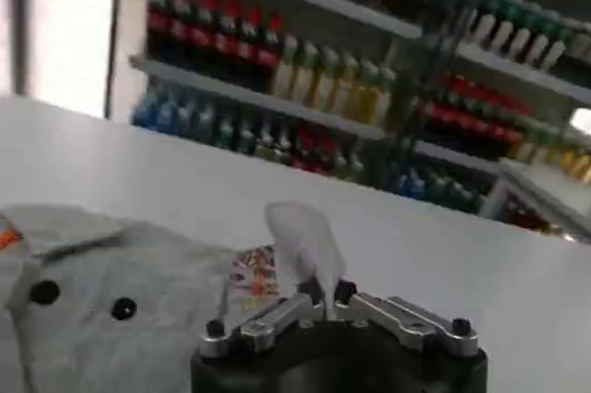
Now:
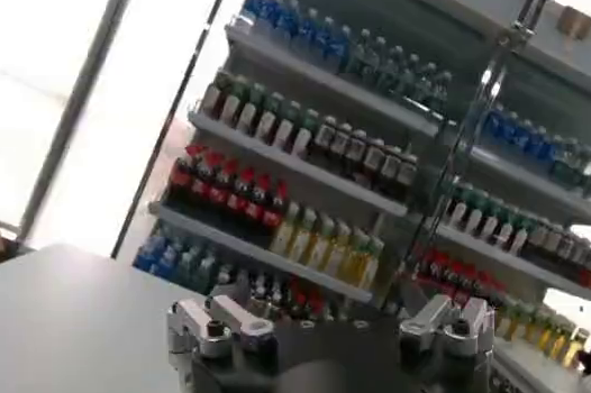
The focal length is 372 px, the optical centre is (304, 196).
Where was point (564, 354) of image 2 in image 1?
[585, 172]
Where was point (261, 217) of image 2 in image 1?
[255, 58]
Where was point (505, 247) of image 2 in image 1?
[535, 64]
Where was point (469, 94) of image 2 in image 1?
out of view
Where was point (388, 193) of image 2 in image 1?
[401, 13]
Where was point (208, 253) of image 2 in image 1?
[206, 106]
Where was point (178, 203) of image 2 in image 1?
[160, 52]
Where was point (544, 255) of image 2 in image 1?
[580, 69]
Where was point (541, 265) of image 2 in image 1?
[574, 82]
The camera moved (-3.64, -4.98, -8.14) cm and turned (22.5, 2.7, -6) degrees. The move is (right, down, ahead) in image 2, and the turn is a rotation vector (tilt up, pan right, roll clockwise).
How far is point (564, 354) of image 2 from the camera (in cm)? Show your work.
Match in image 1: (585, 172)
Lens distortion: small
Without the rotation = (585, 172) rotated by (-22.5, -2.7, 6) degrees = (570, 351)
Parallax in x = 570 - 564 = 6 px, too small to triangulate
Estimated depth ≈ 152.3 cm
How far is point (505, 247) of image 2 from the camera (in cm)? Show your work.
Match in image 1: (535, 64)
Lens distortion: small
Without the rotation = (535, 64) rotated by (-22.5, -2.7, 6) degrees = (506, 238)
Parallax in y = 238 - 247 = -9 px, too small to triangulate
Estimated depth ≈ 154.1 cm
